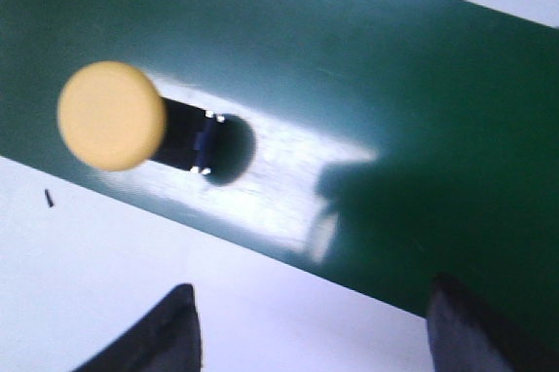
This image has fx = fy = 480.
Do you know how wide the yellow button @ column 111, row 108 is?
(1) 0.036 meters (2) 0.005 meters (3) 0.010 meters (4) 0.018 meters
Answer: (1) 0.036 meters
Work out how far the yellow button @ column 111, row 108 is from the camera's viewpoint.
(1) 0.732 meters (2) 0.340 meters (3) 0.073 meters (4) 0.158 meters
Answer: (4) 0.158 meters
